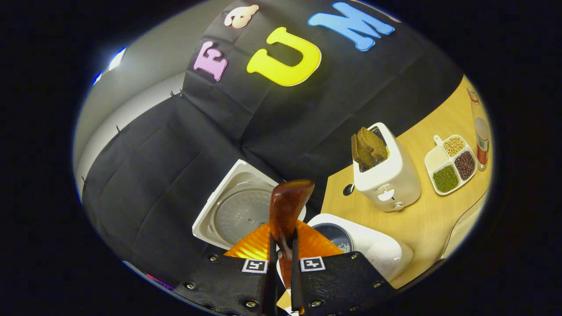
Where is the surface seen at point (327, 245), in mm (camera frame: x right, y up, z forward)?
(34, -73, 84)

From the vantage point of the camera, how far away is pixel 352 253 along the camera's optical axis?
0.204 feet

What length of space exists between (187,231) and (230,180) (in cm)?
92.3

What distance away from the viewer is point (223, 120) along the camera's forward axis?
83.7cm

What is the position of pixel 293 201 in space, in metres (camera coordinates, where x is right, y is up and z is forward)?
(0.007, -0.031, 0.089)

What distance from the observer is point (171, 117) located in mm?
915

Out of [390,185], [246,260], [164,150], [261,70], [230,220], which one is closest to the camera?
[246,260]

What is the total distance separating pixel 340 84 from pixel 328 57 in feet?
0.486

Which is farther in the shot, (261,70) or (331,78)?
(261,70)

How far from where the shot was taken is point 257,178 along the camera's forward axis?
0.955ft

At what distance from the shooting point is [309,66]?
0.471 metres

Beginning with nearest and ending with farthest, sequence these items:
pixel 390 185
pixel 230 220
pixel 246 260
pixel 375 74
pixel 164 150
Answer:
pixel 246 260 < pixel 390 185 < pixel 230 220 < pixel 375 74 < pixel 164 150

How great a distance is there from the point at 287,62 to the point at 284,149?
52.5 cm

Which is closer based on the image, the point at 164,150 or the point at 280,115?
the point at 280,115

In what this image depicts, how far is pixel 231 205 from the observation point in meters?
0.275

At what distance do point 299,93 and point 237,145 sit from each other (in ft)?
1.834

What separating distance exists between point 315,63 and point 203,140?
94.9 cm

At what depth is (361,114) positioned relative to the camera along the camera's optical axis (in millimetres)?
527

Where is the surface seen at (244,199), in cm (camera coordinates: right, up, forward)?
(-7.9, -9.6, 28.5)

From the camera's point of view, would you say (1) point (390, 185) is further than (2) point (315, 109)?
No

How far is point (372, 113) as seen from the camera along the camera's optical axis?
49.8cm

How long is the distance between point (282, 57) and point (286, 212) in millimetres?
675

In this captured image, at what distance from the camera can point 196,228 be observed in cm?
24.5
